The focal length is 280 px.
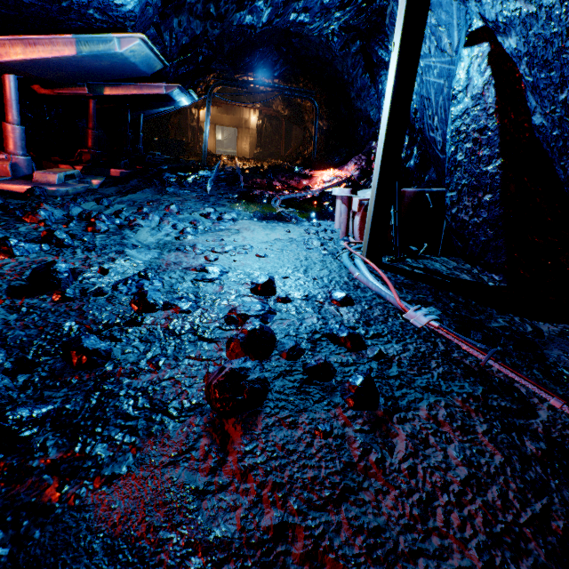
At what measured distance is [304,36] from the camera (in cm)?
894

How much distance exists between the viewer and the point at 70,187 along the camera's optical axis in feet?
15.1

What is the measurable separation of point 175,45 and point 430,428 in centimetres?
749

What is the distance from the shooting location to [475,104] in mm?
2475

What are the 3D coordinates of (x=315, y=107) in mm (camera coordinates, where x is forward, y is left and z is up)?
(13180, -1421, 8217)

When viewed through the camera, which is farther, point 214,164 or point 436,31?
point 214,164

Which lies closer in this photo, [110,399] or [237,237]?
[110,399]

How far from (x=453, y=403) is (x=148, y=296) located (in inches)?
74.7

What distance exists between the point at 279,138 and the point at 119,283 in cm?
2471

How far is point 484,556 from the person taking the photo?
0.89 meters

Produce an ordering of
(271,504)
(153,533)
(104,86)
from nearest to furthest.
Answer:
(153,533), (271,504), (104,86)

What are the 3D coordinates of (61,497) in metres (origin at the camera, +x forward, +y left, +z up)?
(0.91, 0.71, -0.68)

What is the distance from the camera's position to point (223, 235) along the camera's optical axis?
375cm

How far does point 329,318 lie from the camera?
80.8 inches

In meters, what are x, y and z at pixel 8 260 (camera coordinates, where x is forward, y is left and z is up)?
(2.11, 2.04, 0.18)

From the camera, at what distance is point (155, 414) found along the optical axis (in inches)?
47.6

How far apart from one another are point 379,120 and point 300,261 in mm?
8802

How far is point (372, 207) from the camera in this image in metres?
2.93

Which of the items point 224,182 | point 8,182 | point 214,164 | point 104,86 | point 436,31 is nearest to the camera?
point 436,31

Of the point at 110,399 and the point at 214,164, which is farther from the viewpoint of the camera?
the point at 214,164

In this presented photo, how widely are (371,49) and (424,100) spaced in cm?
521

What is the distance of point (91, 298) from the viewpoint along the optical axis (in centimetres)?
187

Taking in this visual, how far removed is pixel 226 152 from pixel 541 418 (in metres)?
38.1
